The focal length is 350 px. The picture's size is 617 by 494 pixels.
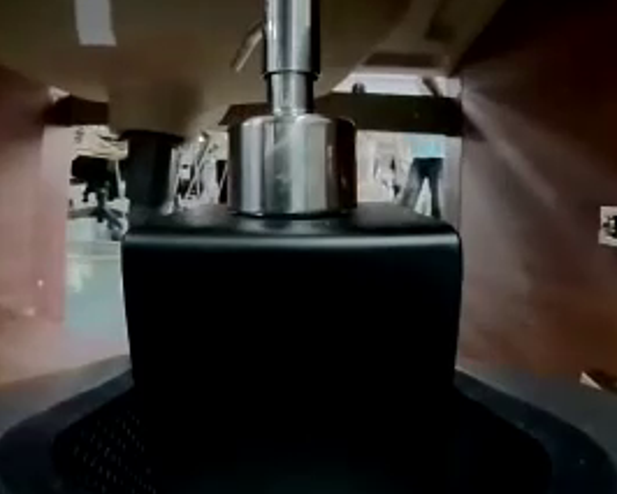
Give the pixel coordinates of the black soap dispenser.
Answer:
(286, 374)

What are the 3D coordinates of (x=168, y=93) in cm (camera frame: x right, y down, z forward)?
(-9.6, -10.2, 21.4)

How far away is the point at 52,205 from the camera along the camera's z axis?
0.46 meters

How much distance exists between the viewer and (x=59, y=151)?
45.2 cm

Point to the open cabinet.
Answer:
[557,209]

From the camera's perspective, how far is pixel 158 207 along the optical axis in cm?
25.4

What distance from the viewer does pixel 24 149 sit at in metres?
0.39

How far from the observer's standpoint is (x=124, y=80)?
20.9 cm

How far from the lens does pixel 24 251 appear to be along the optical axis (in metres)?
0.42

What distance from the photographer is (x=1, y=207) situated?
0.37 metres

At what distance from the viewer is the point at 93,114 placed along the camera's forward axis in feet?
1.46
